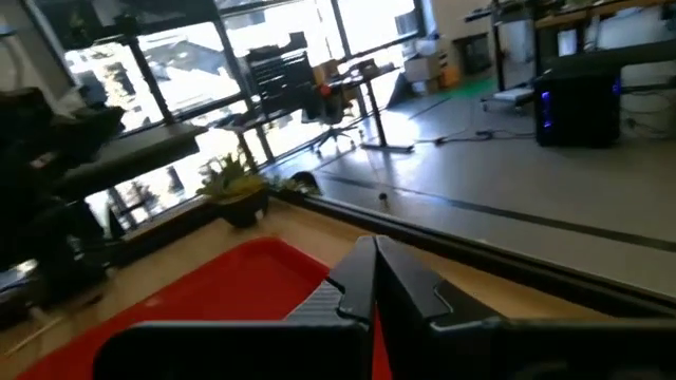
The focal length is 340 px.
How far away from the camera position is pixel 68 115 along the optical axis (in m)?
0.446

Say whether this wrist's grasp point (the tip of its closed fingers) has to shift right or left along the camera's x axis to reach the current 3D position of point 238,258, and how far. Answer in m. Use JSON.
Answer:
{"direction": "left", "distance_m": 0.166}

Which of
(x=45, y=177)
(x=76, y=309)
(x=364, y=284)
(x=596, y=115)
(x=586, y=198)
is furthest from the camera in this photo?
(x=596, y=115)

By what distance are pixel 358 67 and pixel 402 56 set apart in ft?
8.475

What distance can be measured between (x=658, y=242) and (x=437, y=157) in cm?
170.6

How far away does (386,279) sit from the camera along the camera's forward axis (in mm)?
84

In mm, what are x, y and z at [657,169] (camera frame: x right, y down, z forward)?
(1784, -125, 1936)

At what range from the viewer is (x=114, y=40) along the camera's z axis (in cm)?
108.5

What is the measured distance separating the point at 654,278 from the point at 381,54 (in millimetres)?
4277

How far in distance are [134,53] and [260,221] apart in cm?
99.0

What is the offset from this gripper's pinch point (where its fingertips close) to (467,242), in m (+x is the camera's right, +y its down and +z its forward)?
(0.127, 0.039, 0.274)

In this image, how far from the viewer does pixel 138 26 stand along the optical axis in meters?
1.117

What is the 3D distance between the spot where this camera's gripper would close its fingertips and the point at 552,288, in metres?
0.280

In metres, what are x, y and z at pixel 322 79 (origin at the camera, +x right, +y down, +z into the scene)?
(-0.169, -0.870, 2.672)

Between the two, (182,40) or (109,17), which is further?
(182,40)

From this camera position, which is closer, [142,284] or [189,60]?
[142,284]

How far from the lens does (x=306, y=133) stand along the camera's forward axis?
13.010ft

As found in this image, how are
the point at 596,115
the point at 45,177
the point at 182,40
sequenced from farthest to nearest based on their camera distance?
1. the point at 182,40
2. the point at 596,115
3. the point at 45,177

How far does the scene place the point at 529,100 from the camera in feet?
11.135

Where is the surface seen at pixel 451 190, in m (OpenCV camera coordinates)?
(0.746, -0.005, 2.390)

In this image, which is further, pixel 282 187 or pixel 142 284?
pixel 282 187

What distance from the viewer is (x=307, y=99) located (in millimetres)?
2589

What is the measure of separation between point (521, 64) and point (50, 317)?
4630mm

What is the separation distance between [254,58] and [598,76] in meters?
2.248

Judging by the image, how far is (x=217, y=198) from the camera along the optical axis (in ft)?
1.967

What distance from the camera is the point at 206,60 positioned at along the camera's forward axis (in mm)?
3482

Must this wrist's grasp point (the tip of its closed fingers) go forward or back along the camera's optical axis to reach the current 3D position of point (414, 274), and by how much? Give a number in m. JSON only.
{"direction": "back", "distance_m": 0.033}
